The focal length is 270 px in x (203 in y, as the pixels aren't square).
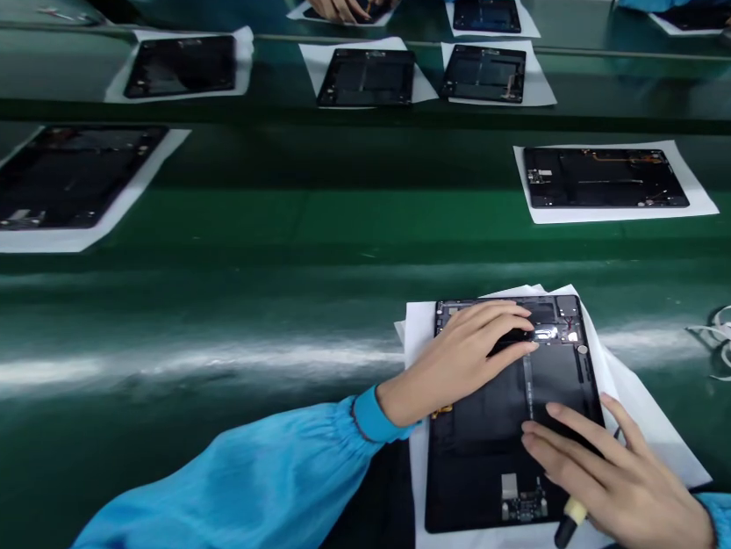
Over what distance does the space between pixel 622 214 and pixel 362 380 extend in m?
0.410

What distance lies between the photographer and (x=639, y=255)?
0.766ft

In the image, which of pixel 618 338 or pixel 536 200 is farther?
pixel 536 200

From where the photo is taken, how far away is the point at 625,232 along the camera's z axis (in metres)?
0.256

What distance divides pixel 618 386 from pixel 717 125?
1340 mm

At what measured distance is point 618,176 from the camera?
28.8 cm

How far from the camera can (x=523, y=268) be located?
0.937ft

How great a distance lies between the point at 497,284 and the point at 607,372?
16.4 centimetres

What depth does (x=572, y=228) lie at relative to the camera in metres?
0.286

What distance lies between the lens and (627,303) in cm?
22.4

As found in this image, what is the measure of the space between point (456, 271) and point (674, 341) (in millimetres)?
269

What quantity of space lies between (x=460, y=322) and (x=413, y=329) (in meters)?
0.062

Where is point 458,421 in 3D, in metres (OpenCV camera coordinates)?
(0.078, 0.178, 0.254)

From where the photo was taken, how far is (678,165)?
253 millimetres

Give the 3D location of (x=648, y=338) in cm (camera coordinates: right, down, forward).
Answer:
(28.1, 9.9, 20.4)

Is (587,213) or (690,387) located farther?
(587,213)

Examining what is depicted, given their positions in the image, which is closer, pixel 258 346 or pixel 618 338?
pixel 618 338

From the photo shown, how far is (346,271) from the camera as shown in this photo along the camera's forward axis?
0.370m

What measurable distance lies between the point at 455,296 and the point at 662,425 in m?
0.261

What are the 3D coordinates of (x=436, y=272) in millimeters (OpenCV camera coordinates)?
(75, -2, 326)

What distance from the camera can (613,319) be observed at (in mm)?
226
